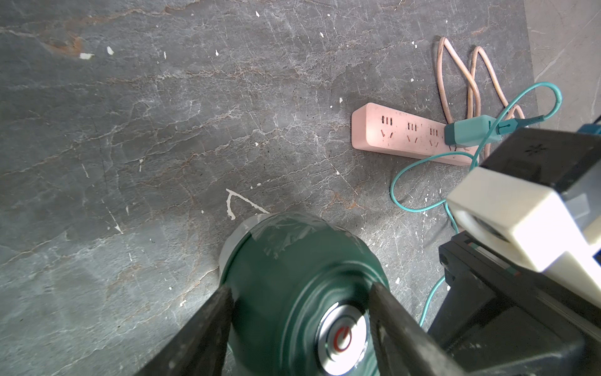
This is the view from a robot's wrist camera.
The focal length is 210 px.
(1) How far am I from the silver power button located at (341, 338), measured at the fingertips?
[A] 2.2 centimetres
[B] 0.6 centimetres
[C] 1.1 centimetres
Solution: A
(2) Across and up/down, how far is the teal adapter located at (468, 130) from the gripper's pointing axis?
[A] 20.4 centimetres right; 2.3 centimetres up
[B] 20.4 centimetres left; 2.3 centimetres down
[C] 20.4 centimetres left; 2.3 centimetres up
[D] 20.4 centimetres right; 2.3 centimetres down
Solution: A
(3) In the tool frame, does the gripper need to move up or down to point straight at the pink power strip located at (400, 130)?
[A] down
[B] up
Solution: B
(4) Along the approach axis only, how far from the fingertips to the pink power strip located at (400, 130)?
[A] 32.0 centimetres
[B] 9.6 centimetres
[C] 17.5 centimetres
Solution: C
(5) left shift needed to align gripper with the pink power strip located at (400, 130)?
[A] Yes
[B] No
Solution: B
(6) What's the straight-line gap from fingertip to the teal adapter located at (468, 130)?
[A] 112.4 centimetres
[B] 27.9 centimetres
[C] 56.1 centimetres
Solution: B
